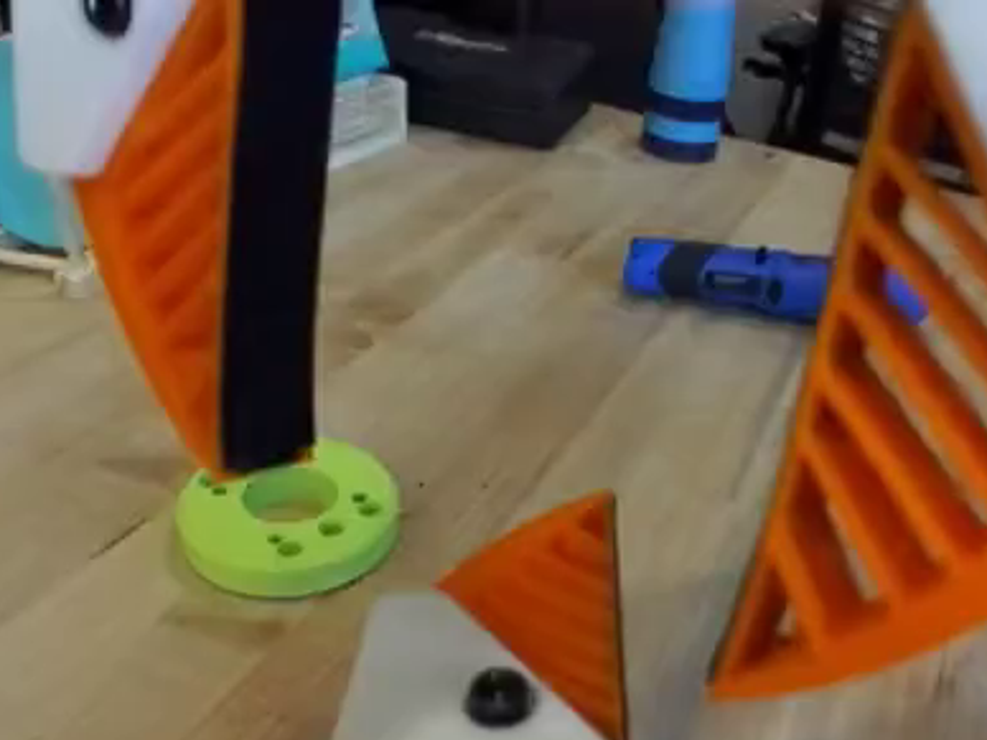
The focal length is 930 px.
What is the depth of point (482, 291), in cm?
60.5
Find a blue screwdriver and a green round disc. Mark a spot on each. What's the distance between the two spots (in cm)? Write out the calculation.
Blue screwdriver: at (766, 280), depth ≈ 60.2 cm
Green round disc: at (286, 530), depth ≈ 37.4 cm
Gap in the image plane ≈ 27.2 cm
Depth gap = 60.2 − 37.4 = 22.8 cm
Distance = √(gap in the image plane² + depth gap²) = √(27.2² + 22.8²) = 35.5 cm
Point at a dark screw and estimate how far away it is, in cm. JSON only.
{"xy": [499, 700], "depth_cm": 10.3}
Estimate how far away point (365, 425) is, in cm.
46.9
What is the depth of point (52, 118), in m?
0.153
